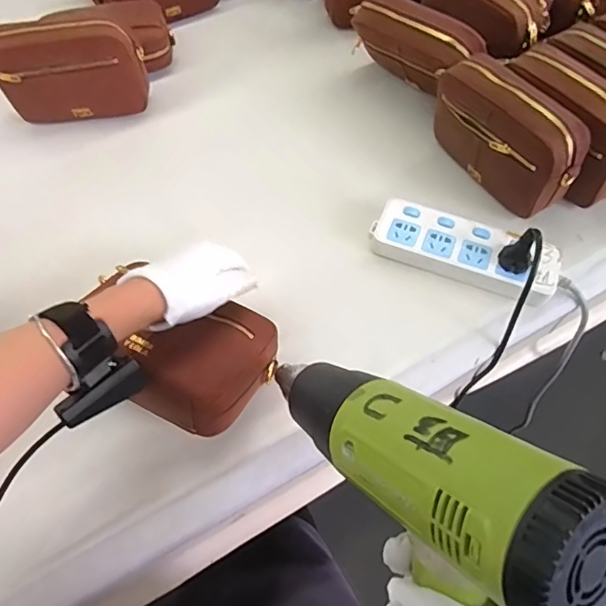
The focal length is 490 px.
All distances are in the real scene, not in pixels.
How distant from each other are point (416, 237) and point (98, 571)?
1.480 feet

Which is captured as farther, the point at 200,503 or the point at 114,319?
the point at 200,503

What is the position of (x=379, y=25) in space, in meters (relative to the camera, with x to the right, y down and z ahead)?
(0.104, -0.377, 0.667)

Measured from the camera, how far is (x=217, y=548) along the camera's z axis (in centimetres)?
53.3

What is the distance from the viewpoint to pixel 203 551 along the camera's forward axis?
52.7cm

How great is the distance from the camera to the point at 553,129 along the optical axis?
1.705 feet

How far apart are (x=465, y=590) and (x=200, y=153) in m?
0.599

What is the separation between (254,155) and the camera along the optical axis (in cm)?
67.1

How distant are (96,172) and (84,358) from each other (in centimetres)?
41.0

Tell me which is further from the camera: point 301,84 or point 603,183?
point 301,84

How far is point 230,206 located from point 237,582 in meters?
0.461

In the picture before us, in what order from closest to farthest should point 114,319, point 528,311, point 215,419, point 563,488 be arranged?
1. point 563,488
2. point 114,319
3. point 215,419
4. point 528,311

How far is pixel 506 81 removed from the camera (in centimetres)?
55.6

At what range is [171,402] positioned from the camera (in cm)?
41.2

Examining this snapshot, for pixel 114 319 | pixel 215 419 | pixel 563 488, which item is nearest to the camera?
pixel 563 488

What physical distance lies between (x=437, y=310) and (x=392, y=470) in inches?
12.59

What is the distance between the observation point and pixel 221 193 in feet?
2.101

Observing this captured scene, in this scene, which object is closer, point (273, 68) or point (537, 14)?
point (537, 14)

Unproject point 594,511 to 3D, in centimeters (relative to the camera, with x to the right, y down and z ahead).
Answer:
(11.2, 8.1, 18.9)

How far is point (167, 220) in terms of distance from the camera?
0.636 meters

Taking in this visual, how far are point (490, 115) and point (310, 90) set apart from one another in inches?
11.73

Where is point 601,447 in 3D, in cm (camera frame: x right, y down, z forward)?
(68.3, 33.0, 112.2)

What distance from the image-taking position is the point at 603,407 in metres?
1.192
